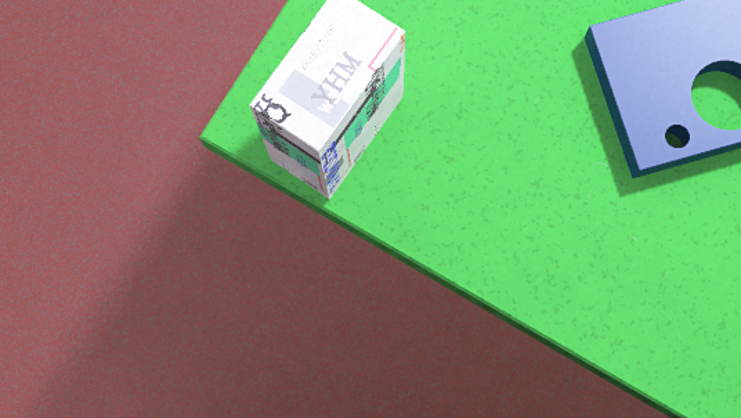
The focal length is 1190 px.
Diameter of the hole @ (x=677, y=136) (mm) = 17
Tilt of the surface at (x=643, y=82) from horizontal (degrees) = 0
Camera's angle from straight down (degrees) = 12
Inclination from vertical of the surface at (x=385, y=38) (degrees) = 90
